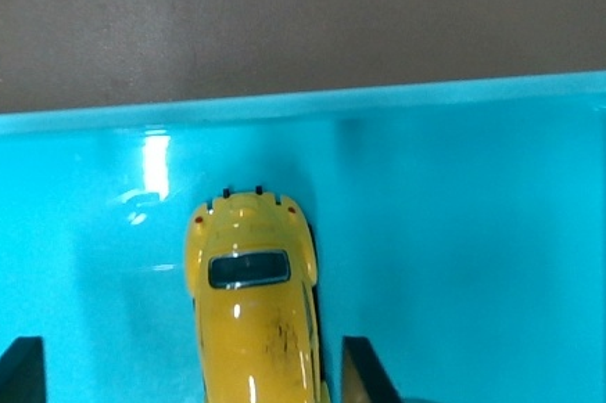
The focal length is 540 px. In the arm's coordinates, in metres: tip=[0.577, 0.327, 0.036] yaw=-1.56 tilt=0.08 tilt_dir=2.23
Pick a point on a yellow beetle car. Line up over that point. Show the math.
Yellow beetle car: at (253, 272)
Spot straight below the gripper: (195, 344)
Gap right in the picture ≈ 0.018 m
Gap up in the picture ≈ 0.025 m
Picture right, in the arm's axes = (cos(yaw), sin(yaw)) = (cos(-1.56), sin(-1.56)) = (0.011, -1.000)
Picture up, in the arm's axes = (-sin(yaw), cos(yaw)) = (1.000, 0.011)
Move = gap right × picture right + gap up × picture up = 0.018 × (0.011, -1.000) + 0.025 × (1.000, 0.011) = (0.025, -0.018) m
Target = tip + move = (0.577, 0.327) + (0.025, -0.018) = (0.602, 0.309) m
Length of the move = √(0.025² + (-0.018)²) = 0.031 m
Lined up already (within 0.02 m)? 0.031 ≥ 0.02, so no
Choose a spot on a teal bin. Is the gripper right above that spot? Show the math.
Teal bin: at (487, 216)
Spot straight below the gripper: (195, 344)
Gap right in the picture ≈ 0.102 m
Gap up in the picture ≈ 0.031 m
Picture right, in the arm's axes = (cos(yaw), sin(yaw)) = (cos(-1.56), sin(-1.56)) = (0.011, -1.000)
Picture up, in the arm's axes = (-sin(yaw), cos(yaw)) = (1.000, 0.011)
Move = gap right × picture right + gap up × picture up = 0.102 × (0.011, -1.000) + 0.031 × (1.000, 0.011) = (0.032, -0.102) m
Target = tip + move = (0.577, 0.327) + (0.032, -0.102) = (0.609, 0.225) m
Length of the move = √(0.032² + (-0.102)²) = 0.107 m
Lined up (within 0.02 m)? 0.107 ≥ 0.02, so no
